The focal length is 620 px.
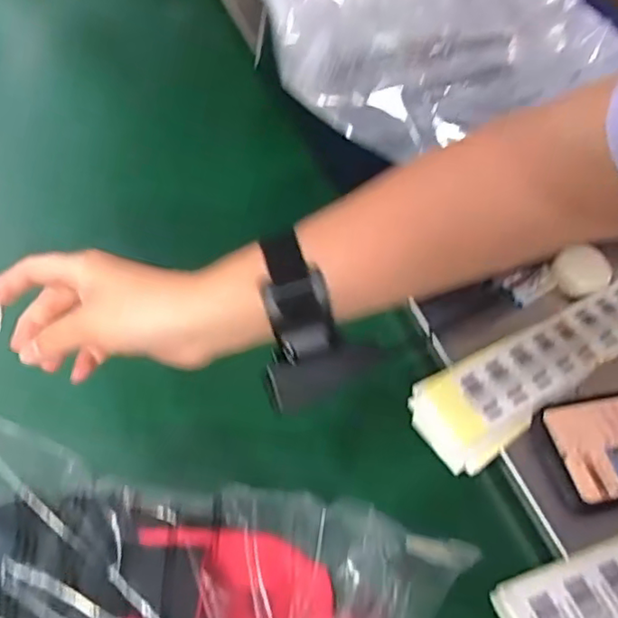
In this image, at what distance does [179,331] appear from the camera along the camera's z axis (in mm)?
349

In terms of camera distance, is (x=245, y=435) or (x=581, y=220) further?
(x=245, y=435)

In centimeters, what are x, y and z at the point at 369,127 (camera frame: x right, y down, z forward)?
(4.8, -15.1, 52.4)

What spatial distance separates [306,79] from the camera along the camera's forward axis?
1.730ft

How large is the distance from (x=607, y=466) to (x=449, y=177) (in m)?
0.274

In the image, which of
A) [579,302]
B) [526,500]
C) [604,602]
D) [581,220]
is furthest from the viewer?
[579,302]

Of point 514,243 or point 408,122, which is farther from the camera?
point 408,122

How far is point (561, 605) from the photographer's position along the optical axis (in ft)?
1.362

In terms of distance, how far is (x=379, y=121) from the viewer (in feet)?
1.706

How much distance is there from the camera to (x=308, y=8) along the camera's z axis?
0.558 m

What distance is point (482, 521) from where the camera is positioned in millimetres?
480

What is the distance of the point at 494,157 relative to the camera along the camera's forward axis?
33.6 cm

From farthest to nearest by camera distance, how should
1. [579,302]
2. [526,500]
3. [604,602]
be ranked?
[579,302] > [526,500] > [604,602]

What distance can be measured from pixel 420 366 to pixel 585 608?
203 millimetres

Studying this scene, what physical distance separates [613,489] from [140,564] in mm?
338

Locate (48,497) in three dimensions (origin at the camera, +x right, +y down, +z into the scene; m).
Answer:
(-0.166, 0.120, 0.379)

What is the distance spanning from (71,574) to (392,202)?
0.280 metres

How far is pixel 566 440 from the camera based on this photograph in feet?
1.604

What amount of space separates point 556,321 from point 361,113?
0.238 metres

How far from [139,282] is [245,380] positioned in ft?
0.576

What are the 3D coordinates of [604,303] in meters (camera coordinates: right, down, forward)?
(0.252, -0.005, 0.563)

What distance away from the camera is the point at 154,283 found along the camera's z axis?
35.6cm

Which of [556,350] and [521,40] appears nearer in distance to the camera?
[556,350]
